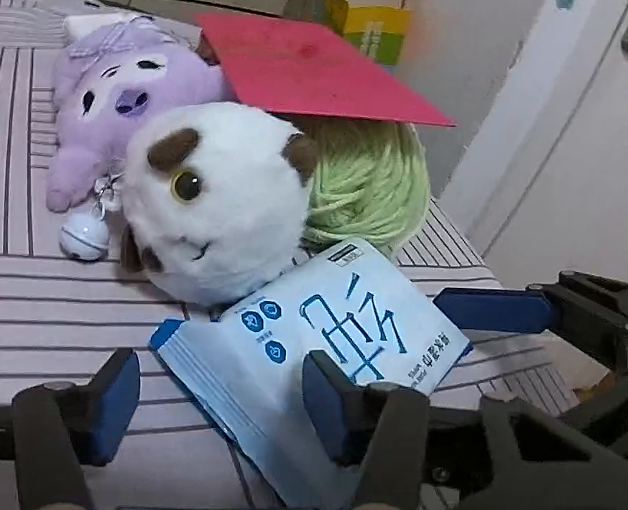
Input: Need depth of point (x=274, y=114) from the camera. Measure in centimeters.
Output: 20.5 centimeters.
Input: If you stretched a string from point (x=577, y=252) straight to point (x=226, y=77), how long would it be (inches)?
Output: 35.3 inches.
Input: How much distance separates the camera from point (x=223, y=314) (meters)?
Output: 0.174 meters.
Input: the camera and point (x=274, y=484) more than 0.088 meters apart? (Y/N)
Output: Y.
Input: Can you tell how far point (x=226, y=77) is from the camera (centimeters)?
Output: 21.6 centimeters.
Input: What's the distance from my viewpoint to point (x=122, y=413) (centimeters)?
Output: 11.5 centimeters.
